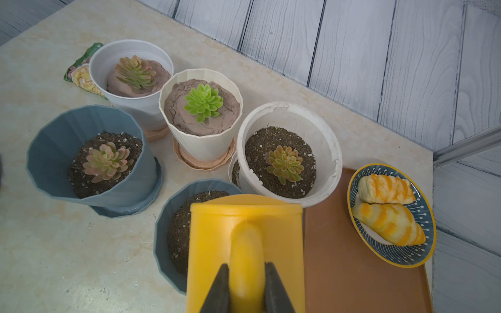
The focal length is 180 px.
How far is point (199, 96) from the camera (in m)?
0.288
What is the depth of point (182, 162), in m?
0.364
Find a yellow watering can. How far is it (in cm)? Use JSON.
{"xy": [246, 266], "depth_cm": 7.6}
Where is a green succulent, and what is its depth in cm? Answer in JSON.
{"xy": [204, 101], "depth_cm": 28.6}
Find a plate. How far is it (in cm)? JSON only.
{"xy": [409, 257], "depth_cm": 35.6}
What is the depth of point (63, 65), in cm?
42.4
